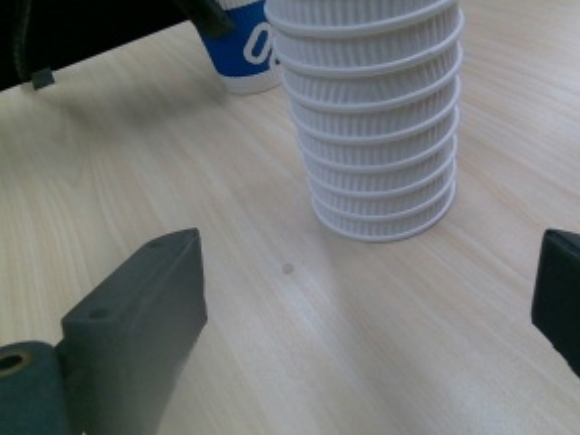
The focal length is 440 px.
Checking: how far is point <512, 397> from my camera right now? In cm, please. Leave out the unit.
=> 14.8
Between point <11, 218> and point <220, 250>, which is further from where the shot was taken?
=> point <11, 218>
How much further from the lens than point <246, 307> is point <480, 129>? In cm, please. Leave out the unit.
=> 5.8
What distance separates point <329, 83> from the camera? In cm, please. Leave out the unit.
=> 16.6
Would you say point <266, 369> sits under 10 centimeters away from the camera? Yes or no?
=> No
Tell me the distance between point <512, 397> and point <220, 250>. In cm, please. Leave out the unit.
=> 15.3
